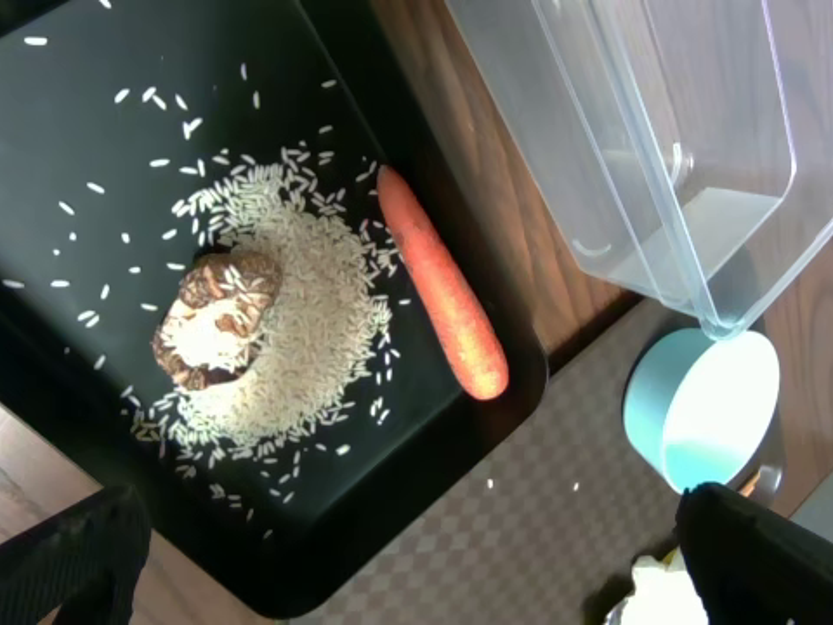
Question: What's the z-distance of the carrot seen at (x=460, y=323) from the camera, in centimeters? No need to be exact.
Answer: The carrot seen at (x=460, y=323) lies at roughly 29 centimeters from the camera.

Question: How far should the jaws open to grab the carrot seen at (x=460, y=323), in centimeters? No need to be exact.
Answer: The carrot seen at (x=460, y=323) is roughly 2 centimeters across.

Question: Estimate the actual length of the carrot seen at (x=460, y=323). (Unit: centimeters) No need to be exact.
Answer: At full length, the carrot seen at (x=460, y=323) measures close to 13 centimeters.

